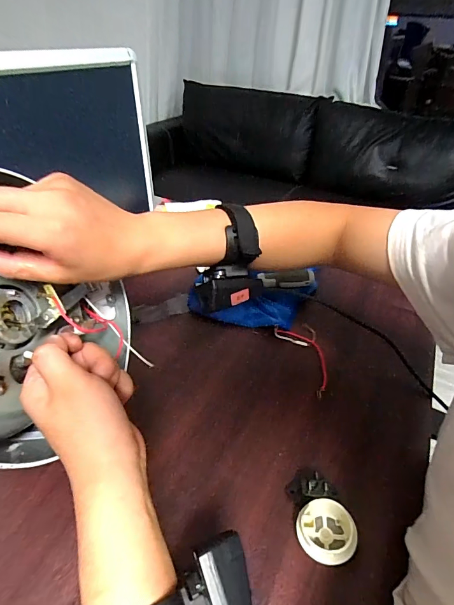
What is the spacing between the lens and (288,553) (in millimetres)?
299

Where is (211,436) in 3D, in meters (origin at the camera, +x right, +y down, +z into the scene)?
(-0.017, 0.144, 0.386)

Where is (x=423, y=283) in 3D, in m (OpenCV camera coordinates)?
(0.176, -0.017, 0.311)

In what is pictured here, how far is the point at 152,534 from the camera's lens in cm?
21.4

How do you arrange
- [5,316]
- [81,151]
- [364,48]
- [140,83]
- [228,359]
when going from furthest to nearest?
[364,48]
[140,83]
[81,151]
[228,359]
[5,316]

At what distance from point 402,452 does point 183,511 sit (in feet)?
0.737

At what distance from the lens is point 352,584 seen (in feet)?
0.918

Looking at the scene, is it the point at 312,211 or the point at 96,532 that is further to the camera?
the point at 312,211

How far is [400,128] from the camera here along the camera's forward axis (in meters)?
1.695

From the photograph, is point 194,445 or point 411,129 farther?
point 411,129

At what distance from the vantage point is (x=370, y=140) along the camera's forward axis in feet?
5.649

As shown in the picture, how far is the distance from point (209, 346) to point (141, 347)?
90 mm

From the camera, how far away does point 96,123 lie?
631 mm

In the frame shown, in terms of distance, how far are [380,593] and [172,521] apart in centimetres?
17.2

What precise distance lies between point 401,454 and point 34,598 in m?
0.339

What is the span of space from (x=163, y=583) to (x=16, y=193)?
0.793 ft

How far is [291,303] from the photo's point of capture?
52.1 cm

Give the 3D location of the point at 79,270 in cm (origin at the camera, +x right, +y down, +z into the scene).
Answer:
(-10.4, -2.2, 25.2)

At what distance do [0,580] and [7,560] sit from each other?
1.4 cm

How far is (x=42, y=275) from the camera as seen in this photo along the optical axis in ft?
0.821

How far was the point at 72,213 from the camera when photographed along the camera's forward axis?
230 millimetres

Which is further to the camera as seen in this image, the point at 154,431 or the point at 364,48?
the point at 364,48

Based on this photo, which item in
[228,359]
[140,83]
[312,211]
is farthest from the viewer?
[140,83]
